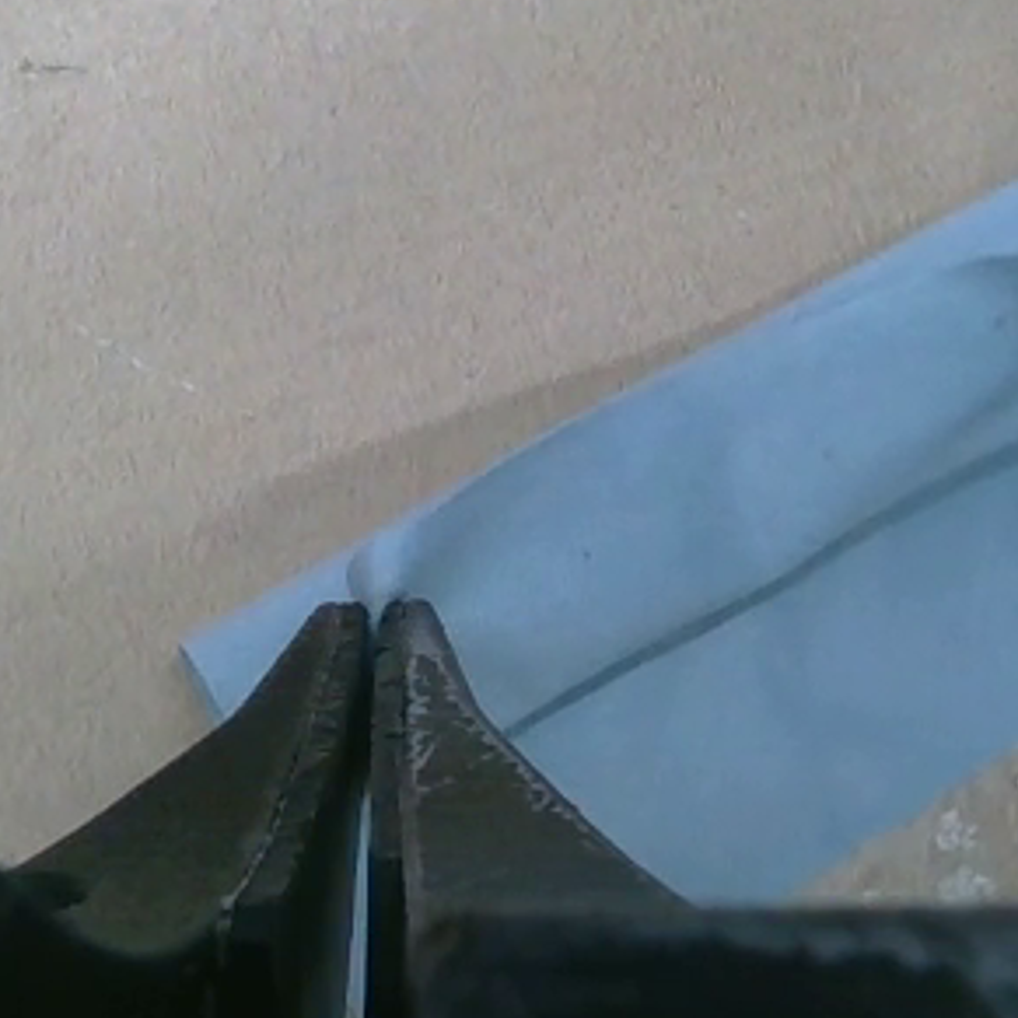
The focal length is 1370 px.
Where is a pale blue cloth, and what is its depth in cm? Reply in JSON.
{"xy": [774, 592], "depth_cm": 18.3}
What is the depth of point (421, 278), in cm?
18.0
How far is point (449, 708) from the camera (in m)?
0.108
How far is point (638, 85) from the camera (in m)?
0.191
